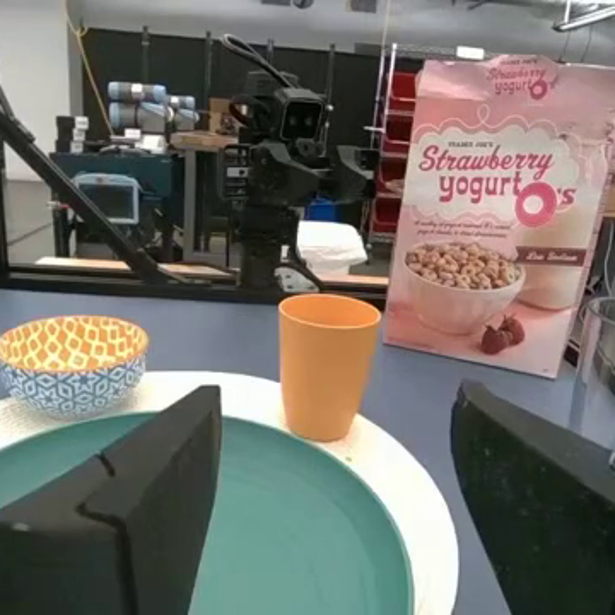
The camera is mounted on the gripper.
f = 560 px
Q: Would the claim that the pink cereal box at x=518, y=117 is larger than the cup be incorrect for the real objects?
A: no
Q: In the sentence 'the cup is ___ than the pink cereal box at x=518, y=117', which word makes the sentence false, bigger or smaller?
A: bigger
